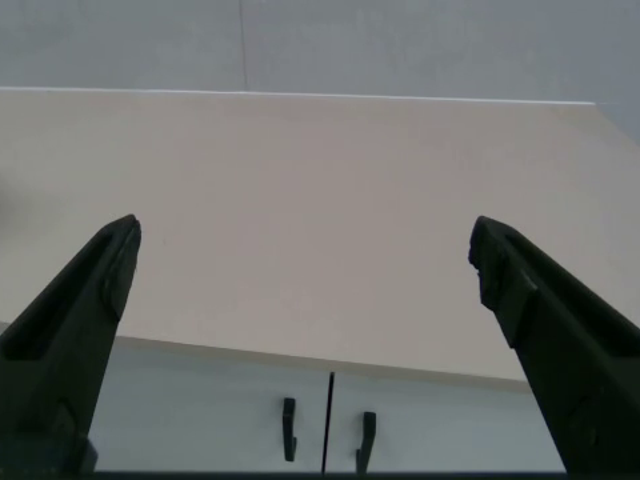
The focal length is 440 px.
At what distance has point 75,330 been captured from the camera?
7.7cm

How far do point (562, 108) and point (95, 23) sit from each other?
0.78m

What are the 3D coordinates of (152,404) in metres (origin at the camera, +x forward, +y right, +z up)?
(0.438, -0.175, -0.172)

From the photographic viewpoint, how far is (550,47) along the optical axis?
68.3 cm

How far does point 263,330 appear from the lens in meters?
0.36

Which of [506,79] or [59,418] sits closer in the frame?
[59,418]

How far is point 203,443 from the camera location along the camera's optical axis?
497 mm

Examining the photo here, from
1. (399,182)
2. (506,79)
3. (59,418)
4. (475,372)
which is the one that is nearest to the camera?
(59,418)

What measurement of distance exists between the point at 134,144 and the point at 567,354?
0.62 metres

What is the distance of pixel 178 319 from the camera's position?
365 mm

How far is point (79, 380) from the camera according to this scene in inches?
3.10

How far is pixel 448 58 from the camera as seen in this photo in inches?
27.67

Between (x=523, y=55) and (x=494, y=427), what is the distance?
0.56 m

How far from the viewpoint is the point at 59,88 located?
0.79 meters

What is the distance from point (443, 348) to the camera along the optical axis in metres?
0.36

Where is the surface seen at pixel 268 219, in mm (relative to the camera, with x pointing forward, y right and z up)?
(473, -58, 23)

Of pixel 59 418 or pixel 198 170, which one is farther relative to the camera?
pixel 198 170

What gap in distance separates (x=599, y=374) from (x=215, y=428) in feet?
1.50

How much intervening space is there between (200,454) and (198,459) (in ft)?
0.07

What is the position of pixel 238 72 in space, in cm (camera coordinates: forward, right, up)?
(74.1, -14.4, 29.0)

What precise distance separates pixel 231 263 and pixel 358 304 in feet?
0.42

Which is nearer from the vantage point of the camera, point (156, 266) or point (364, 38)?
point (156, 266)

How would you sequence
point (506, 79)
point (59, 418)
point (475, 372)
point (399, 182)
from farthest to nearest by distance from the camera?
point (506, 79) > point (399, 182) > point (475, 372) > point (59, 418)
